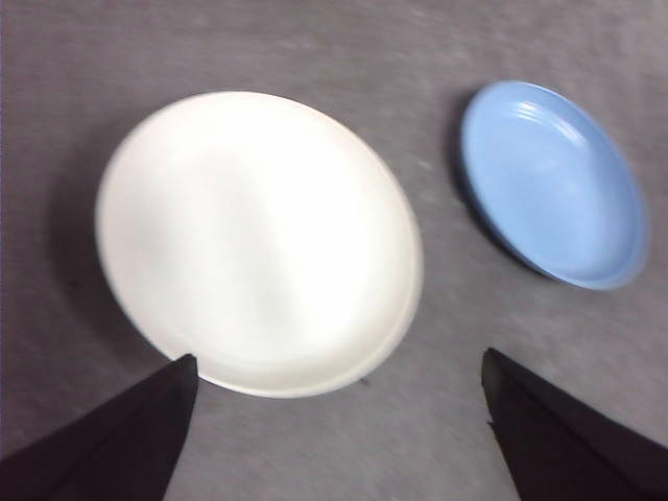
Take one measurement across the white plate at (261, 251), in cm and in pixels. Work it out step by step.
Real size ≈ 20.7 cm
Edges: (114, 155), (404, 331)
Size in pixels = √((404 − 114)² + (331 − 155)²) = 339 px
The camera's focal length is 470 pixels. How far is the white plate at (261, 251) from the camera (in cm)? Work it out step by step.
Depth = focal length × real size / size in pixels = 470 × 20.7 / 339 = 28.7 cm
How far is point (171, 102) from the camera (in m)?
0.330
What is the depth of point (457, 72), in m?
0.462
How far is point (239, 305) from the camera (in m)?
0.298
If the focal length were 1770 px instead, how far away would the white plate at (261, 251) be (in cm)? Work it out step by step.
Depth = focal length × real size / size in pixels = 1770 × 20.7 / 339 = 108.1 cm
